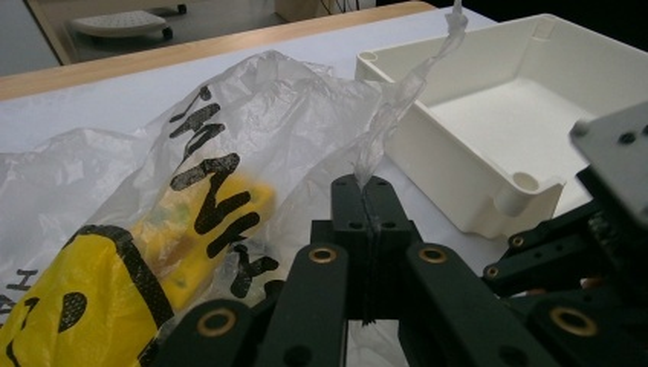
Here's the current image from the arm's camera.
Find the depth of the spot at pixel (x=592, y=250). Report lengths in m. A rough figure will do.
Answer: About 0.15 m from the camera.
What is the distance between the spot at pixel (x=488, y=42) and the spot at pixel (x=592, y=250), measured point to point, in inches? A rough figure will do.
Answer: I'd say 12 in.
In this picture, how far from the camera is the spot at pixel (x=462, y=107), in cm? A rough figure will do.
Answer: 39 cm.
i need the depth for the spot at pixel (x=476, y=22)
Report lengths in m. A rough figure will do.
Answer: Roughly 0.58 m.
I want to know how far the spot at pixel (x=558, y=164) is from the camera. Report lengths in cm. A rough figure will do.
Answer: Maybe 33 cm.
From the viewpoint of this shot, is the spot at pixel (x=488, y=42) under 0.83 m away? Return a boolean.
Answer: true
